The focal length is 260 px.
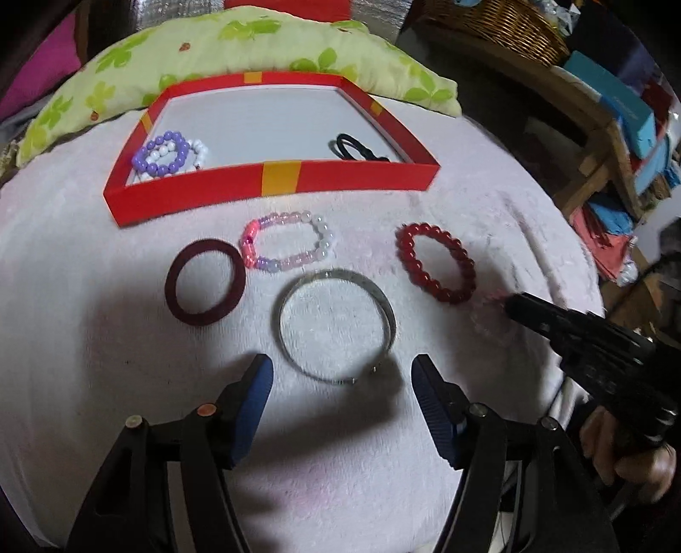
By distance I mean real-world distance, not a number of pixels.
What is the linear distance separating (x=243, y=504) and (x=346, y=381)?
0.083 metres

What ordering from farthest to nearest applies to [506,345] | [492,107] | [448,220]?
[492,107], [448,220], [506,345]

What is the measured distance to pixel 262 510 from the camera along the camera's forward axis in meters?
0.086

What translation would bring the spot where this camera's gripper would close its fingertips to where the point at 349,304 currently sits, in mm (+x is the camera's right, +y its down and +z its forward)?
(5, -28, 15)

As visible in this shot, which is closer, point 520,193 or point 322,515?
point 322,515

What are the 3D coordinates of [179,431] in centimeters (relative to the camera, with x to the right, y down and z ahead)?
(-5.3, 4.6, 6.5)

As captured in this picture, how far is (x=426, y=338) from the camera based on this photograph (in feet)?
0.481

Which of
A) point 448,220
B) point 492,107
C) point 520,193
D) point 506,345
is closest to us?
point 506,345

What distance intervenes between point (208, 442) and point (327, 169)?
0.170 meters

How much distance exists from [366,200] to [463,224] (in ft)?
0.308

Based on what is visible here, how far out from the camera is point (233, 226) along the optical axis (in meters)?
0.155

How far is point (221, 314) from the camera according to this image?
0.125 m

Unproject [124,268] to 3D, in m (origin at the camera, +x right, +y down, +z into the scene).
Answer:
(-0.136, -0.015, 0.123)

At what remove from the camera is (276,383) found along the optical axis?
4.61 inches

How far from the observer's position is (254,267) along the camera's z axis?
14.3 cm

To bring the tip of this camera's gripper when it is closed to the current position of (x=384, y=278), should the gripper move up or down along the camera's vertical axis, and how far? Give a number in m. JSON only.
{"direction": "up", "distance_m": 0.043}

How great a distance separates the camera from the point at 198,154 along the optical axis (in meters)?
0.171

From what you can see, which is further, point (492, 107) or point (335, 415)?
point (492, 107)

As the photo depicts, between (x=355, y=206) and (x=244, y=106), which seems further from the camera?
(x=244, y=106)

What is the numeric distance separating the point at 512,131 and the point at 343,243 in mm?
930

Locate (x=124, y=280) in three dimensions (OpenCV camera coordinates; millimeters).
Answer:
(-132, -7, 120)

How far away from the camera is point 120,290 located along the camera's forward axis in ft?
0.381

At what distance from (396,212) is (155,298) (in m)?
0.178

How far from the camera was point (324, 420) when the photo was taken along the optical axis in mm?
114

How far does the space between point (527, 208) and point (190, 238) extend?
1.347 ft

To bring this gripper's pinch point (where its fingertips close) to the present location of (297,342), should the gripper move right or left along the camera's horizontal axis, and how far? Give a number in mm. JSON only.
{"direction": "left", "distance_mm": 21}

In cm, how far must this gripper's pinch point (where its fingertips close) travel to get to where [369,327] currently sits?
2.5
